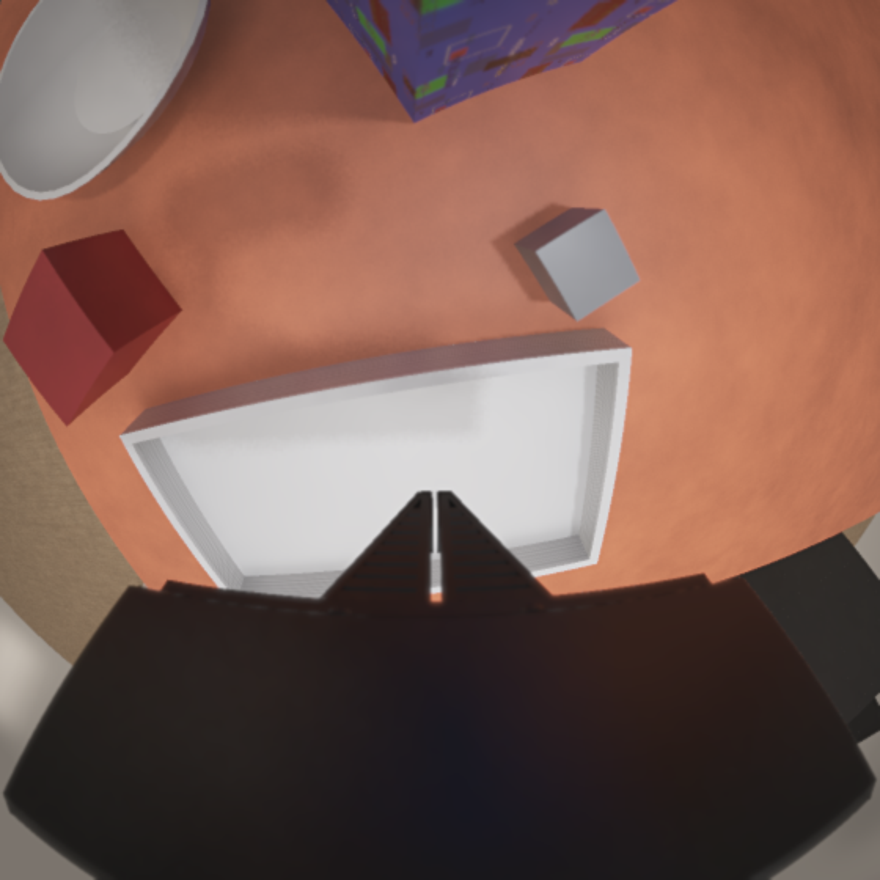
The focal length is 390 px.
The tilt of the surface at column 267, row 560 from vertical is 90°.
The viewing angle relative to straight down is 33°.
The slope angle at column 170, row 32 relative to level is 0°.
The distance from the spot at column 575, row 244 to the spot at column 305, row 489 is 0.16 metres.
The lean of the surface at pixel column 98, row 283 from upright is 0°.
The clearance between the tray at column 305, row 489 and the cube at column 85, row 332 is 0.02 metres.
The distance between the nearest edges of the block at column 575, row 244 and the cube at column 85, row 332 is 0.14 metres.
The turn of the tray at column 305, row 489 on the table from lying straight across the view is 8°.
